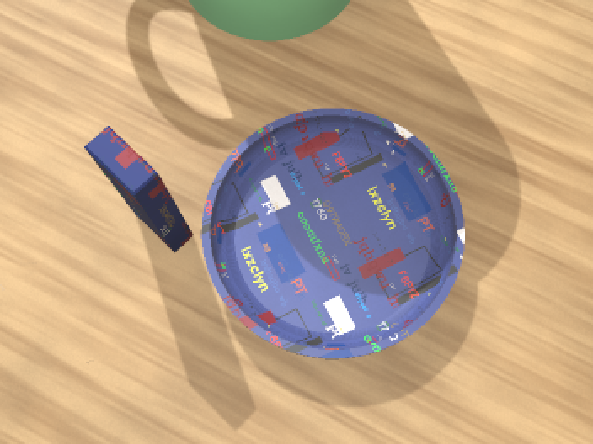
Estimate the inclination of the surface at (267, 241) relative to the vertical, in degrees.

90

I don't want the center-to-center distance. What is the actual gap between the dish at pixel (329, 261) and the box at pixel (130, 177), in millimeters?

6

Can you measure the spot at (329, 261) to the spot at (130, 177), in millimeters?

96

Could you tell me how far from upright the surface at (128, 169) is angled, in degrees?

90

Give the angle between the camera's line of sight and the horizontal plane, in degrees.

71

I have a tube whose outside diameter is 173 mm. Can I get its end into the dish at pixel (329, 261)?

No

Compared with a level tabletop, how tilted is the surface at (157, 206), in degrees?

90

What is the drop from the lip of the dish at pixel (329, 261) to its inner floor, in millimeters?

13

